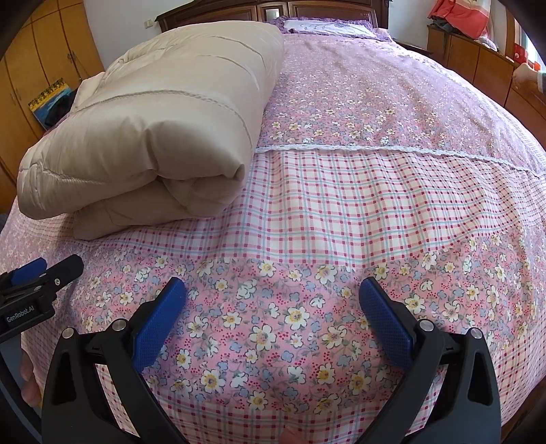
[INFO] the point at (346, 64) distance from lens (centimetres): 29.9
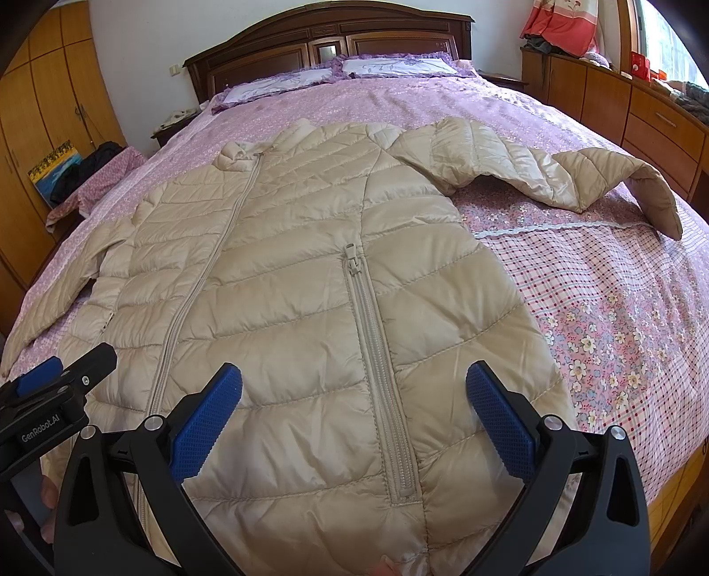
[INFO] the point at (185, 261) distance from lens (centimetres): 21.8
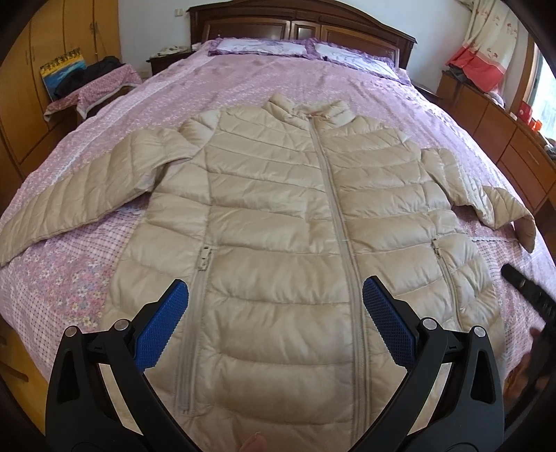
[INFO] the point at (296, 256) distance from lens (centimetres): 18.0
